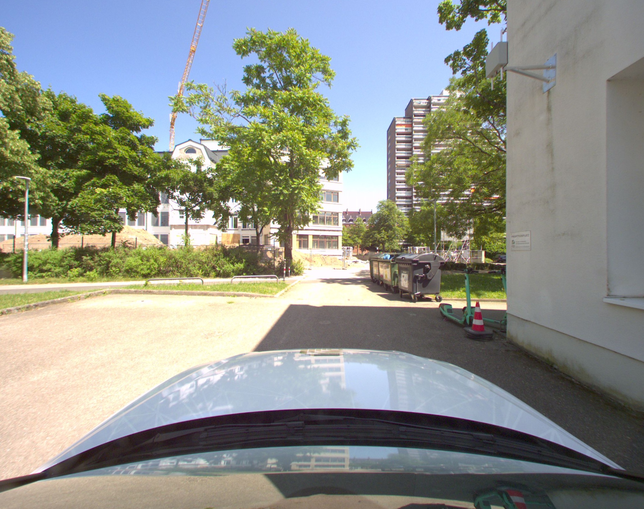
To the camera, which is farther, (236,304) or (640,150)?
(236,304)

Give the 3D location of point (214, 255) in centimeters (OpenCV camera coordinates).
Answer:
(-589, 5, 1433)

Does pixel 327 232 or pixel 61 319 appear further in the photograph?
pixel 327 232

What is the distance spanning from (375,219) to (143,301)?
5187 cm

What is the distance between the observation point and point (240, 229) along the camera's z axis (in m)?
48.1

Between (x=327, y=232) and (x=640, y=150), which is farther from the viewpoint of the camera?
(x=327, y=232)

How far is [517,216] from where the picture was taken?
4.12 m

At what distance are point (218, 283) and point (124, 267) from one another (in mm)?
5368

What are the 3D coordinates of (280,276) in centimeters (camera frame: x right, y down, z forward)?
(-251, 129, 1601)

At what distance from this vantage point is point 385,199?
57398mm

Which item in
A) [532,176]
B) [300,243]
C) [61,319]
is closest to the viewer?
[532,176]

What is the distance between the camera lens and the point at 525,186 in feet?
13.0

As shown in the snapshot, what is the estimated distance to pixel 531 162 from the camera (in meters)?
3.83

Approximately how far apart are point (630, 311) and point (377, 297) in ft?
21.2

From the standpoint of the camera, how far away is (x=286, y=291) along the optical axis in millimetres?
10247

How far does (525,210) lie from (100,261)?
1759 centimetres

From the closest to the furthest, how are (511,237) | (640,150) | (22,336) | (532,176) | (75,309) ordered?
1. (640,150)
2. (532,176)
3. (511,237)
4. (22,336)
5. (75,309)

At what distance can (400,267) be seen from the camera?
8.52m

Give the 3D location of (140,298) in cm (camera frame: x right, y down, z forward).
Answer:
(-582, 141, 838)

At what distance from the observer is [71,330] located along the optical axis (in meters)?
5.21

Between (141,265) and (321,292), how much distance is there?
392 inches

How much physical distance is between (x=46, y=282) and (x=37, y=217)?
5.78 m

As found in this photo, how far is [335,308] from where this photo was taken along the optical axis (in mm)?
7120
